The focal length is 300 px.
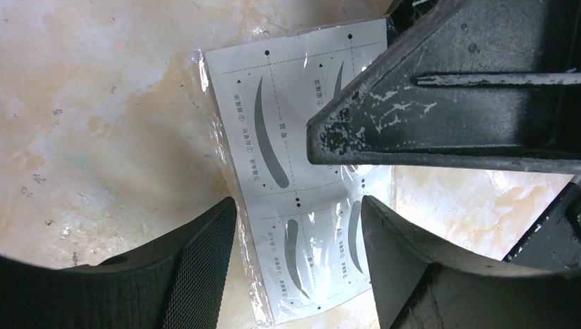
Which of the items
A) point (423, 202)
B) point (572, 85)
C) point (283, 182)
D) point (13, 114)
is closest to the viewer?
point (572, 85)

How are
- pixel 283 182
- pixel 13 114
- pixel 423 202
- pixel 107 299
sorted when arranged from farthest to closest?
1. pixel 423 202
2. pixel 283 182
3. pixel 13 114
4. pixel 107 299

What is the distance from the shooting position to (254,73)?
0.14 m

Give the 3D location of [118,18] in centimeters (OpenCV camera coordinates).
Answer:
(-6.8, -5.8, 12.1)

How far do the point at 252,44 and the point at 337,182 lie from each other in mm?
84

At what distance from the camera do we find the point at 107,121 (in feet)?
0.42

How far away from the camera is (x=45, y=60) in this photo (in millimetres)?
116

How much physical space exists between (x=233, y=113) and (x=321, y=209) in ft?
0.23

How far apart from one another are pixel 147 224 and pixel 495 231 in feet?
0.79

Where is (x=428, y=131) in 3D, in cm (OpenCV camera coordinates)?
(4.3, -1.0, 9.3)

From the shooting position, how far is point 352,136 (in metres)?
0.10

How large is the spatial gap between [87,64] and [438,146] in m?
0.14

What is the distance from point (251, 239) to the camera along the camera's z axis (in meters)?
0.16

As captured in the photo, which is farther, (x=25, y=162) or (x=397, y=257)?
(x=25, y=162)

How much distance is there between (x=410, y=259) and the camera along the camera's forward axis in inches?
3.27

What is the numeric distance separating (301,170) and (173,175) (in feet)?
0.21

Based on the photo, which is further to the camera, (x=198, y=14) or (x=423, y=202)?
(x=423, y=202)

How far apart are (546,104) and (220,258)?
121mm

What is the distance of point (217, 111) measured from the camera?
14.1 cm

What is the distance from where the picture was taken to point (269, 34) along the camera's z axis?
0.14 m

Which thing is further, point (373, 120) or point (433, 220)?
point (433, 220)

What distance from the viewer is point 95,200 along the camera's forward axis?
0.435ft

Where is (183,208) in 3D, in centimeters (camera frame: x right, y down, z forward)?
(-5.1, 2.1, 14.6)
